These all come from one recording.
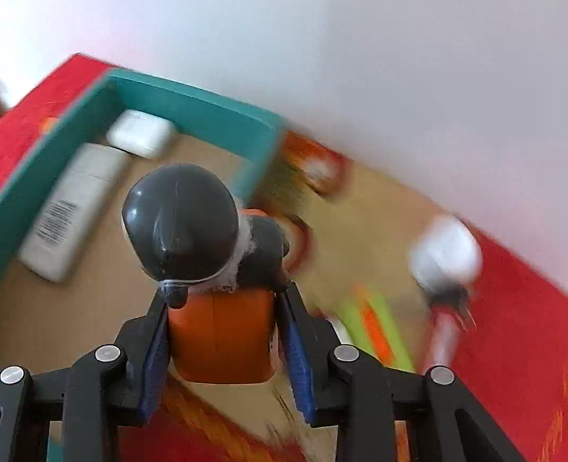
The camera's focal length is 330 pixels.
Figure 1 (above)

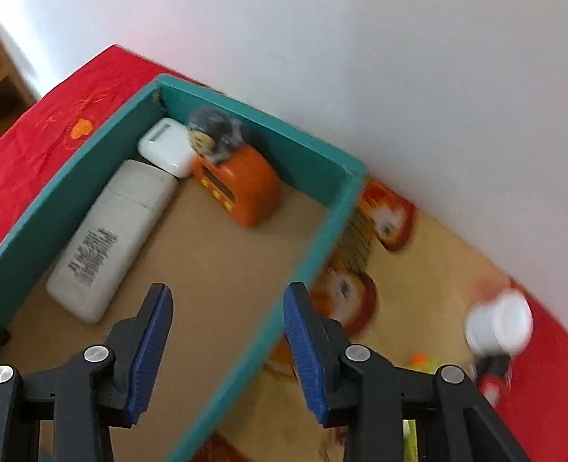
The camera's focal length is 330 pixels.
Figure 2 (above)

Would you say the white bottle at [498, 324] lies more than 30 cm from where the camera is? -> No
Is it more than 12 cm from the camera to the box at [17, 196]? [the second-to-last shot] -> Yes
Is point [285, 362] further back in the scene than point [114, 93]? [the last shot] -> No
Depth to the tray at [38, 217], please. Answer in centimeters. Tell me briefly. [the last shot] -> Approximately 18.8 cm.
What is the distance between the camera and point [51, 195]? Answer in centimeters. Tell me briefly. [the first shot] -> Looks like 23.0 cm.
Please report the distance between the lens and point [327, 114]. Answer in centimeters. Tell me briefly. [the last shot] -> 25.2 cm, roughly.
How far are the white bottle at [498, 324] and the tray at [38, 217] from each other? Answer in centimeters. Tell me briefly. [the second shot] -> Close to 33.8 cm.
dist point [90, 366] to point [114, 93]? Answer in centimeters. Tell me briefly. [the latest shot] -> 32.4 cm
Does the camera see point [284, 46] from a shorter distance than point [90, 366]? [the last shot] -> No
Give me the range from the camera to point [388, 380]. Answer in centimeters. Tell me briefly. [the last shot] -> 7.2 cm.
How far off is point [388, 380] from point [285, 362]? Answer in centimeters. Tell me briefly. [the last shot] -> Best guess: 15.2 cm.
